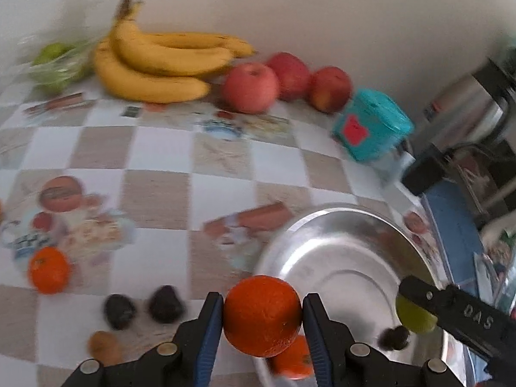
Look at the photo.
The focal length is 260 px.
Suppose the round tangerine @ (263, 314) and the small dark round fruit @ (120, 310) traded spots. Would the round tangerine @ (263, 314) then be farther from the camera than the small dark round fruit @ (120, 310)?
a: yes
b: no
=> a
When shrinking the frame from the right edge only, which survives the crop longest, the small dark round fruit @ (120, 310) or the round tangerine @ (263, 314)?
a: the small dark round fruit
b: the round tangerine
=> a
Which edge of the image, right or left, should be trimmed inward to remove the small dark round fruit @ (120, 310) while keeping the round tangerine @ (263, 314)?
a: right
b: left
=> b
